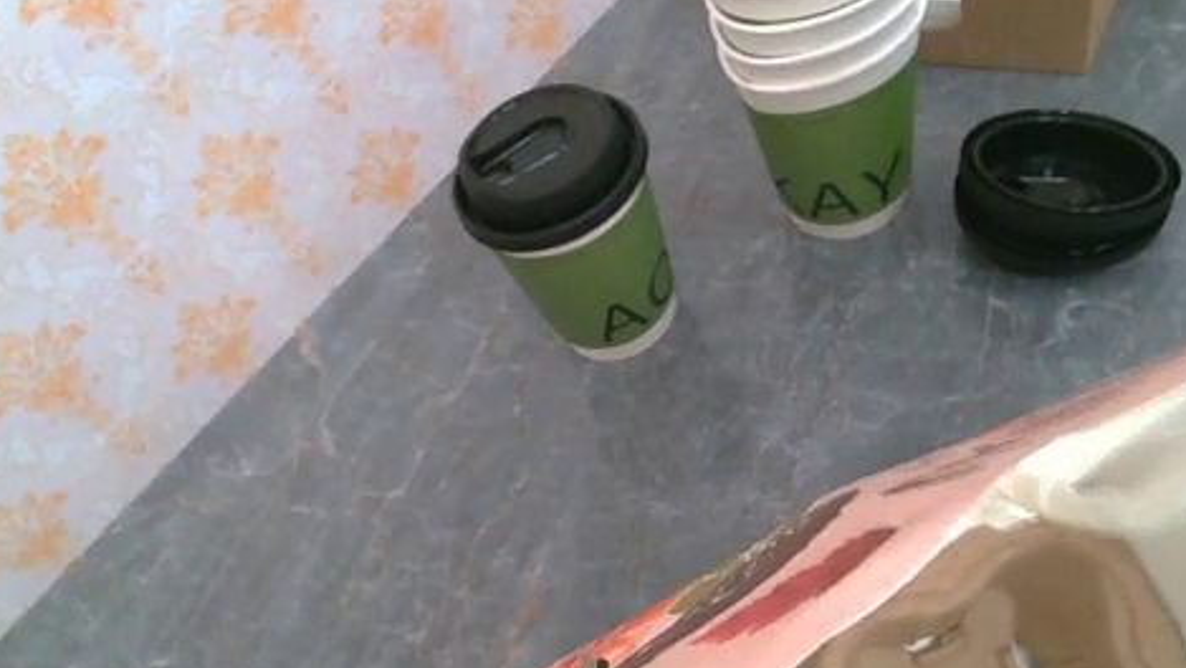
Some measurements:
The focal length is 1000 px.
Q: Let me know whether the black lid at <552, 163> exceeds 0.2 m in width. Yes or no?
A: No.
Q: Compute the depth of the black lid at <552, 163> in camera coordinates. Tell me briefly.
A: Maybe 0.414 m.
